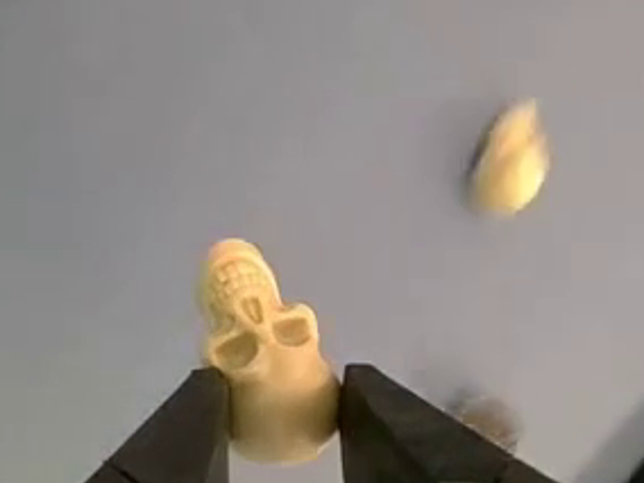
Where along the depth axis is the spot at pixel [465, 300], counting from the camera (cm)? 21.6 cm.
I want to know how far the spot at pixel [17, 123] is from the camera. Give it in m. 0.138 m.
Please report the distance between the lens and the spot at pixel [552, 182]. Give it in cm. 22.1 cm.
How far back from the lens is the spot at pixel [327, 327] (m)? 0.192 m.
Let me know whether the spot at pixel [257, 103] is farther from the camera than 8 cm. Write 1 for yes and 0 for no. 1
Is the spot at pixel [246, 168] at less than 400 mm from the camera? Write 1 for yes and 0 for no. 1
